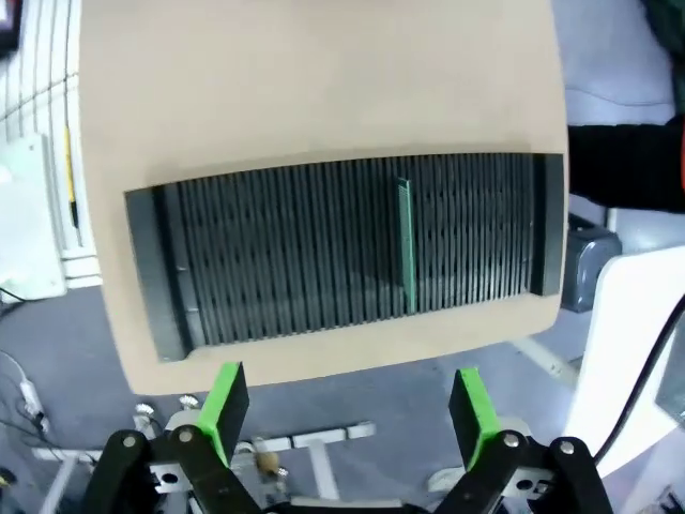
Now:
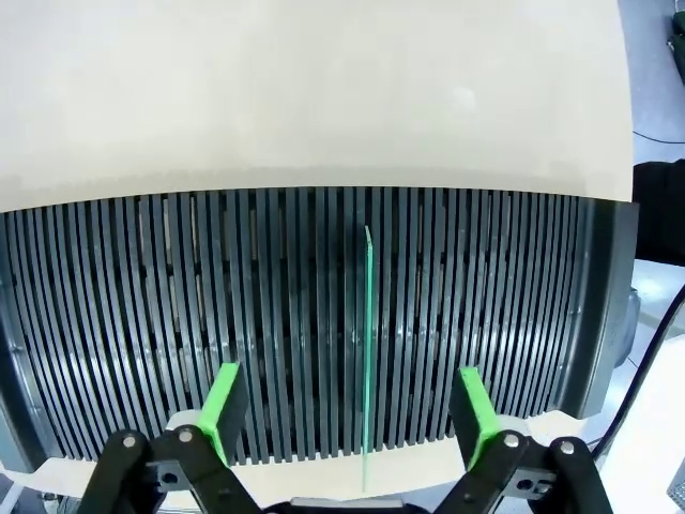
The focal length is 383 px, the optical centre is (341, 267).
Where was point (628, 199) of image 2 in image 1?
[563, 152]
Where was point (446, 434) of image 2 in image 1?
[454, 305]
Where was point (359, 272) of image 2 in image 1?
[396, 204]
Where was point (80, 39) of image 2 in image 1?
[205, 70]
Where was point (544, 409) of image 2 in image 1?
[518, 291]
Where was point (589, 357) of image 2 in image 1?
[542, 255]
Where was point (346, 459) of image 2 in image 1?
[392, 332]
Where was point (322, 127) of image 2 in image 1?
[366, 124]
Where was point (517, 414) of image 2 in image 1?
[499, 296]
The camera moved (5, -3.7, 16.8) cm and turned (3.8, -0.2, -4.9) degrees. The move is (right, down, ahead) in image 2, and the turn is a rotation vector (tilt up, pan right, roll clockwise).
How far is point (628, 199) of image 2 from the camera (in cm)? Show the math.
In image 1: (563, 152)
Lens distortion: too large to triangulate
Depth by eye ≈ 27.6 cm
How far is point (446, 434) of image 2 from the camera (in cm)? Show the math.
In image 1: (454, 305)
Lens distortion: too large to triangulate
Depth by eye ≈ 26.3 cm
